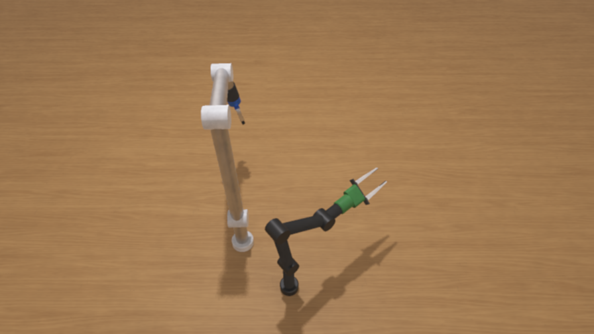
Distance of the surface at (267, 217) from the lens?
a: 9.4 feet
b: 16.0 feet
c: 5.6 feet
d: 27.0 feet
c: 5.6 feet
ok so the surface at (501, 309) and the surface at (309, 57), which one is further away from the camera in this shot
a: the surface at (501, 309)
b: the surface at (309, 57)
b: the surface at (309, 57)
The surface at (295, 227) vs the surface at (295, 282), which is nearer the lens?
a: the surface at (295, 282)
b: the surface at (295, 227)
b: the surface at (295, 227)
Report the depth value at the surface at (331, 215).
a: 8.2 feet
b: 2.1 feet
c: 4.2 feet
c: 4.2 feet
